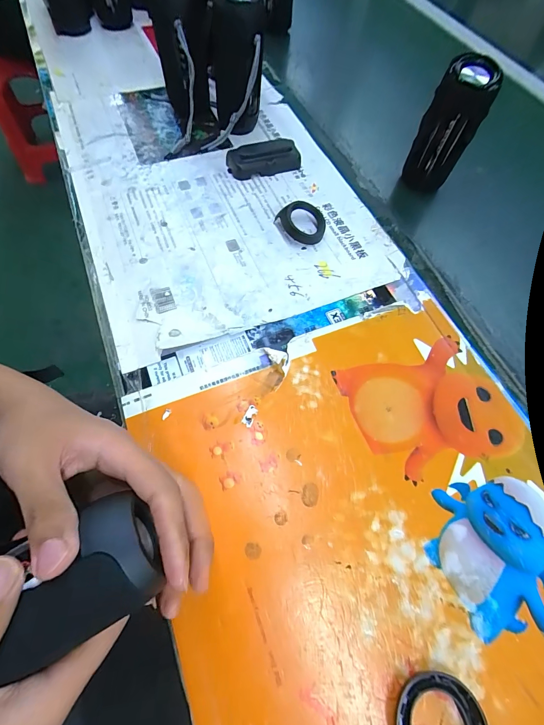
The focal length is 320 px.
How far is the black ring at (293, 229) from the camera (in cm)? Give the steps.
Opposite edges: (286, 205), (321, 240)
Physical span ≈ 6.5 cm
Span in pixels = √((321 − 286)² + (240 − 205)²) = 49 px
Depth = focal length × physical span / span in pixels = 320 × 6.5 / 49 = 42.4 cm
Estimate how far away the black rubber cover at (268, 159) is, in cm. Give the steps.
Opposite edges: (226, 166), (299, 153)
Physical span ≈ 10.9 cm
Span in pixels = √((299 − 226)² + (166 − 153)²) = 74 px
Depth = focal length × physical span / span in pixels = 320 × 10.9 / 74 = 47.1 cm
